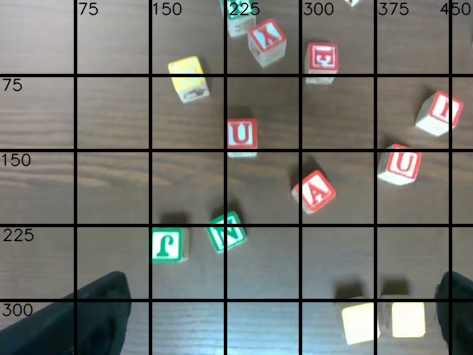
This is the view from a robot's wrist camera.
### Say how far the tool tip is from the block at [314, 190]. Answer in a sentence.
The separation between the fingertips and the block at [314, 190] measures 209 millimetres.

